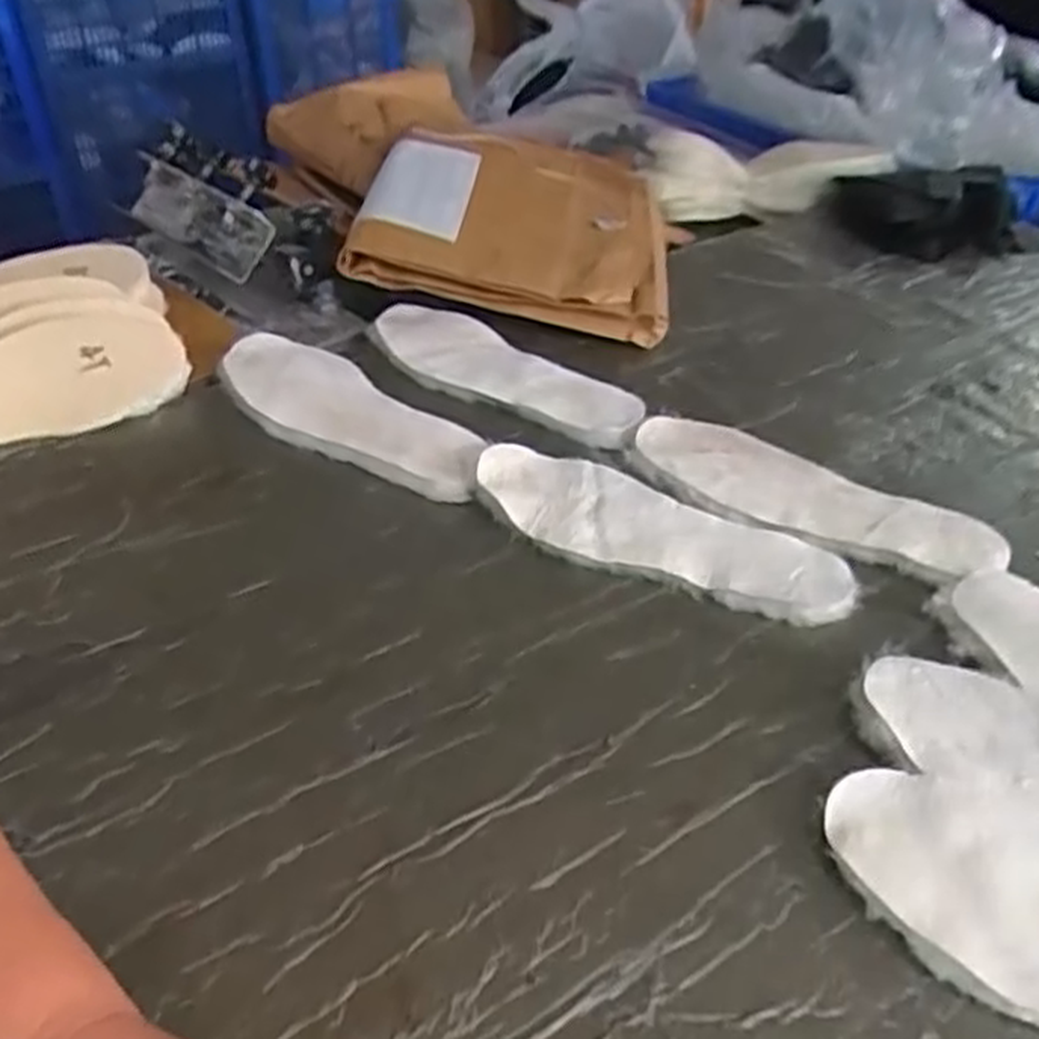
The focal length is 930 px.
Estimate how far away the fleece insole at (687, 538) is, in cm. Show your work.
Opposite edges: (475, 475), (855, 603)
True size: about 27.0 cm
Size in pixels = sqrt((855 - 475)^2 + (603 - 475)^2) = 401 px
Distance = focal length * true size / size in pixels = 930 * 27.0 / 401 = 62.6 cm
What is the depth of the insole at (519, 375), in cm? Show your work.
Opposite edges: (376, 316), (630, 437)
True size: about 23.2 cm
Size in pixels = sqrt((630 - 376)^2 + (437 - 316)^2) = 281 px
Distance = focal length * true size / size in pixels = 930 * 23.2 / 281 = 76.8 cm
